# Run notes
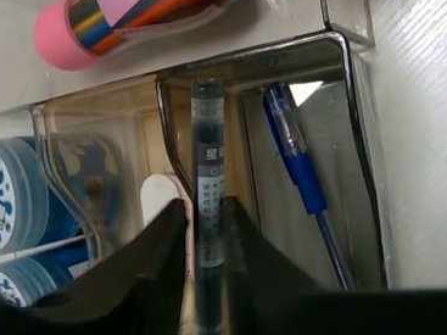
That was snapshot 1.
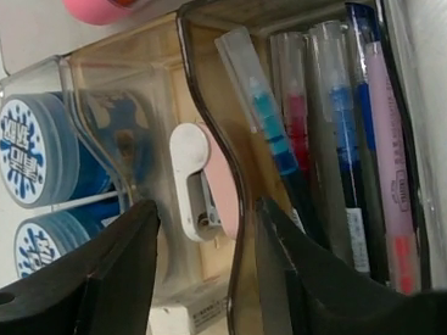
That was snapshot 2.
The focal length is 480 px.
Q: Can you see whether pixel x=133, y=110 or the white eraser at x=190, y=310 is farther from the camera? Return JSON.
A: {"estimate": "pixel x=133, y=110"}
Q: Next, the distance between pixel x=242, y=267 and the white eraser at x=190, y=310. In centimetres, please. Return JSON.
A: {"estimate_cm": 4.1}
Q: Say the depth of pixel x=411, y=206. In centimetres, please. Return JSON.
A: {"estimate_cm": 19.8}
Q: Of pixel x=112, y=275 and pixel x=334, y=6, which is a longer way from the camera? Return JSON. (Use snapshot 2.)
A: {"estimate": "pixel x=334, y=6"}
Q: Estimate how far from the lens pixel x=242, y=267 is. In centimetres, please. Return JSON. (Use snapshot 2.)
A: {"estimate_cm": 20.8}
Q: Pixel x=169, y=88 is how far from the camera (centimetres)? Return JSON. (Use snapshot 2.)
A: {"estimate_cm": 29.0}
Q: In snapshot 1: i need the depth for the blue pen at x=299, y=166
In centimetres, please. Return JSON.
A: {"estimate_cm": 23.1}
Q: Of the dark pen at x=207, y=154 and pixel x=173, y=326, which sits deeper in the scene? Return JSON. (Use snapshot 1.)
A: {"estimate": "dark pen at x=207, y=154"}
